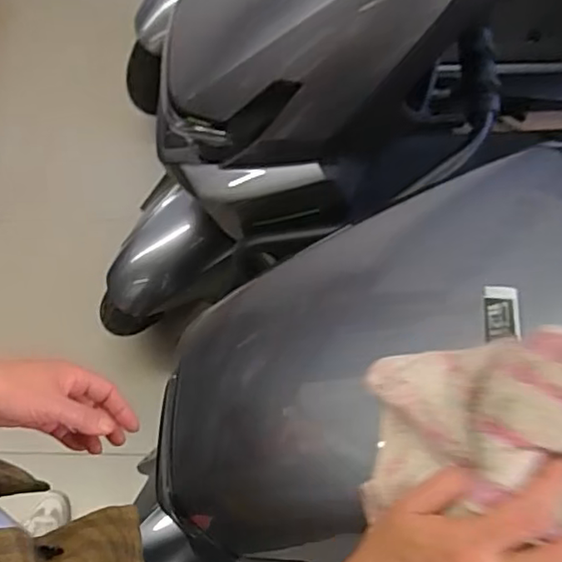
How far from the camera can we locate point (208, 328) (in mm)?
909

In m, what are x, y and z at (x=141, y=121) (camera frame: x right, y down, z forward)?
(-0.367, -0.389, 1.650)

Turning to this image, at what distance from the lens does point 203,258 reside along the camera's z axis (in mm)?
1048

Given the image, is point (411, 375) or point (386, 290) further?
point (386, 290)

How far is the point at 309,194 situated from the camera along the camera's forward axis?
812mm

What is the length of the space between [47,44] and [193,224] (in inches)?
37.01

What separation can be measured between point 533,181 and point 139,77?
0.997 metres

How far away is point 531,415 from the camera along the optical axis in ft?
1.162

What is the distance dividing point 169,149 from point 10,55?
1049 millimetres

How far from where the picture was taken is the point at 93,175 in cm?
158.8

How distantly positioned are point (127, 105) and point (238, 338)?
103.6 cm

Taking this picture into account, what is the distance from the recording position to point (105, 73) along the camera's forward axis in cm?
169.9

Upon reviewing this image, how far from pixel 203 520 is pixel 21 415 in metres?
0.272

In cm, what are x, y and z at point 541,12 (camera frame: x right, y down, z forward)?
(50.6, -50.8, 144.2)

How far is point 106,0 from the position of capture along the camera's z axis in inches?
71.39

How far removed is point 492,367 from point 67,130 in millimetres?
1503

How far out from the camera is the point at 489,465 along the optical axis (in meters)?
0.354

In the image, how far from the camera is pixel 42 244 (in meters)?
1.481

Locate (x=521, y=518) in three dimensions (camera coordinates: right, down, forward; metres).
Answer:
(0.134, 0.134, 0.340)
